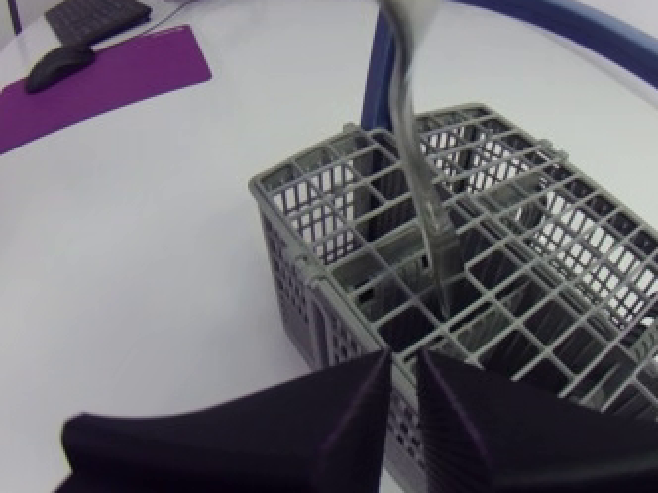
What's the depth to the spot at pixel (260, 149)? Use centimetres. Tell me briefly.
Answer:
I'd say 42.3 cm.
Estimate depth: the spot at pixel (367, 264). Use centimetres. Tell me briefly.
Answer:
Somewhere near 16.8 cm.
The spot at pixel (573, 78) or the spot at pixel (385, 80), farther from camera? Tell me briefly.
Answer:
The spot at pixel (573, 78) is the farther one.
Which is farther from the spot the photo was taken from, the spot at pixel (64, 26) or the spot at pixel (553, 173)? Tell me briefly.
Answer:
The spot at pixel (64, 26), it's more distant.
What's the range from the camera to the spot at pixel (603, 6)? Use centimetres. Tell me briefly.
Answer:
Its depth is about 53.9 cm.
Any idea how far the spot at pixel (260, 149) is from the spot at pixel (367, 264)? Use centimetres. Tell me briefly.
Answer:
Approximately 28.6 cm.
